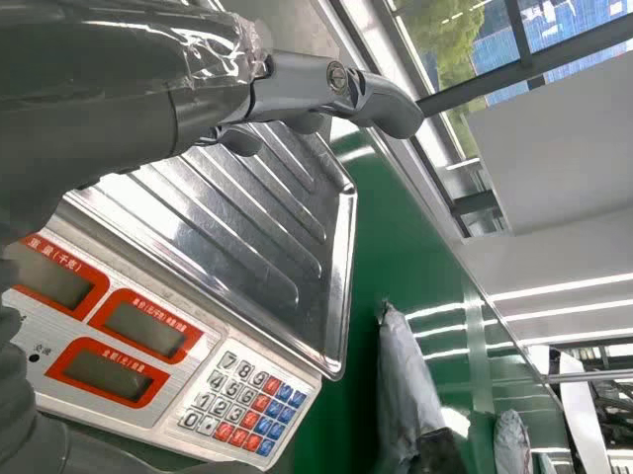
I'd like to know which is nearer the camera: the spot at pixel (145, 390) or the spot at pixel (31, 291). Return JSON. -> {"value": "spot at pixel (31, 291)"}
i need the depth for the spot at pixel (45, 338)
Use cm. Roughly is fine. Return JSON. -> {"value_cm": 21}
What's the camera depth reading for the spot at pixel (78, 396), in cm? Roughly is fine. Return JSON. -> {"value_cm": 23}
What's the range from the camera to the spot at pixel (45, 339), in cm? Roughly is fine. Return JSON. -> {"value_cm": 21}
